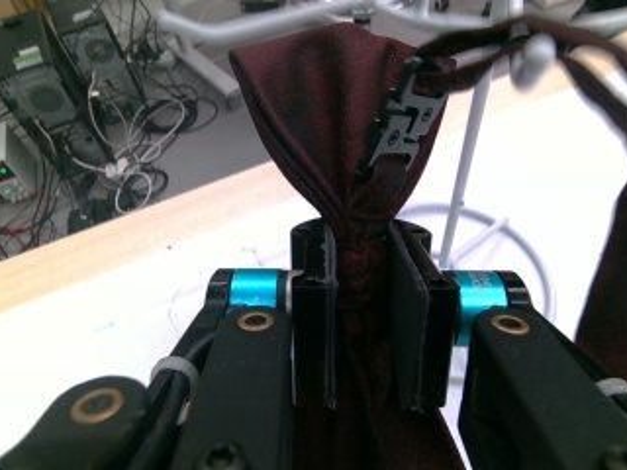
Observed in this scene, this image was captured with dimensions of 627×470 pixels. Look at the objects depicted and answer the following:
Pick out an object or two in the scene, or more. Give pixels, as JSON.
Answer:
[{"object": "dark red bow tie", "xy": [341, 128]}]

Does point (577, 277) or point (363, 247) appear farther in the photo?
point (577, 277)

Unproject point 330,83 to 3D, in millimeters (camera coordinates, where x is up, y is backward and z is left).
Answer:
(34, -97, -4)

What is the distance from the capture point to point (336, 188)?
0.314ft

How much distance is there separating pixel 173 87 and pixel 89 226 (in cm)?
69.7

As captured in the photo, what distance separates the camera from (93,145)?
53.38 inches

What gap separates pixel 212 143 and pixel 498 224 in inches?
49.70

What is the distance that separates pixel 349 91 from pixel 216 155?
136.8cm

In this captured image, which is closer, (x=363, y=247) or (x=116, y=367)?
(x=363, y=247)

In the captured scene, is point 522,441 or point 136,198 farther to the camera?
point 136,198

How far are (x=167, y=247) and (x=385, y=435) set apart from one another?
0.281 metres

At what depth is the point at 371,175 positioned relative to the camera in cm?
9.5

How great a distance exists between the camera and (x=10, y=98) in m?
1.166

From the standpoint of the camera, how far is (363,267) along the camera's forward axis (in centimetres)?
9.6

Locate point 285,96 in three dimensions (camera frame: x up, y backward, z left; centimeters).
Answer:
(3.1, -9.6, 0.6)

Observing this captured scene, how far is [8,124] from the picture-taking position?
58.86 inches

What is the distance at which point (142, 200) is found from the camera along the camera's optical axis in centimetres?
128.5

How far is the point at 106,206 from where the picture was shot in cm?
127.9
